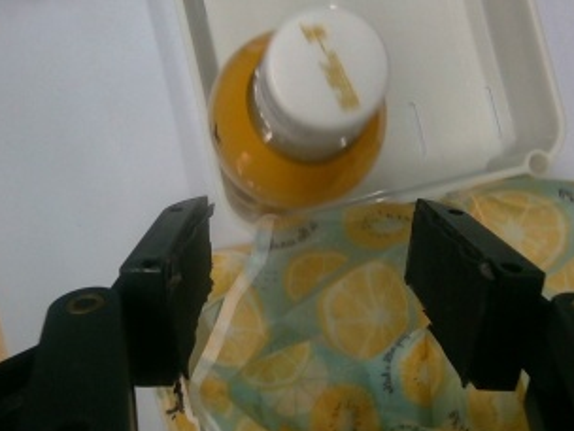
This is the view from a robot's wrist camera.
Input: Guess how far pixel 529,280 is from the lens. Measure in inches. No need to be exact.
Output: 3 in
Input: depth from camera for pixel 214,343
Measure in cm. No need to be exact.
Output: 20 cm
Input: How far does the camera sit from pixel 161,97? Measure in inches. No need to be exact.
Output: 10 in
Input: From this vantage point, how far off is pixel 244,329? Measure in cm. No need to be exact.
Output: 19 cm
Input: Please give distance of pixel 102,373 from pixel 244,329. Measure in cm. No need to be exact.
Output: 14 cm
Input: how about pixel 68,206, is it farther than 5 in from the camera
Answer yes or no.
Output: yes
